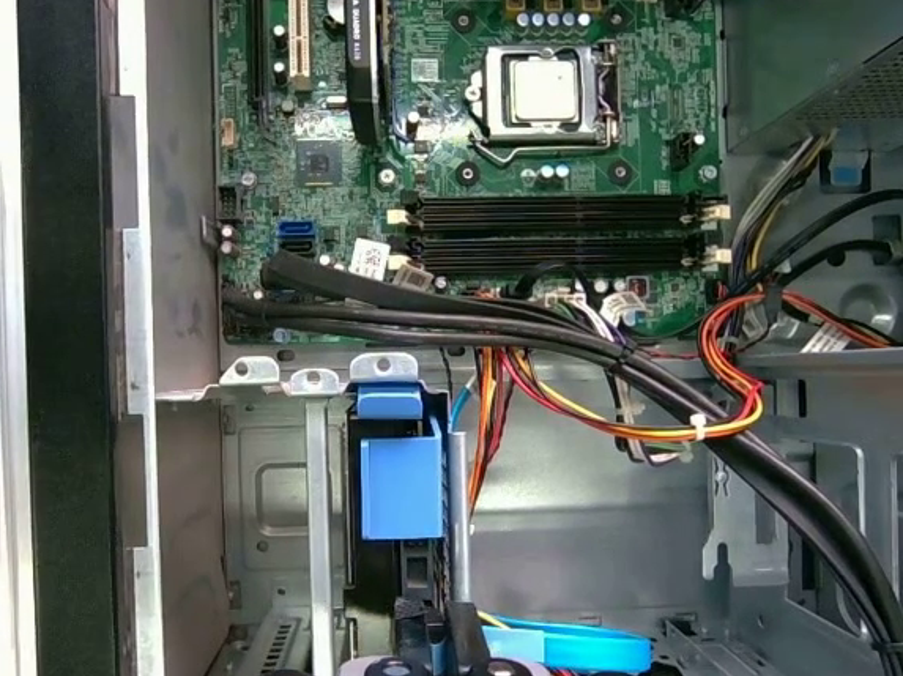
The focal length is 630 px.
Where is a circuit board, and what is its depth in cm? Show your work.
Location: (295, 164)
Endpoints: (221, 142), (719, 142)
Size in pixels = 719 - 221 = 498 px
Actual size ≈ 24.3 cm
Depth = focal length * actual size / size in pixels = 630 * 24.3 / 498 = 30.7 cm
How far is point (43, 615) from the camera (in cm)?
14.1
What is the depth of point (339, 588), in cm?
16.3
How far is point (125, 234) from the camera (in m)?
0.15
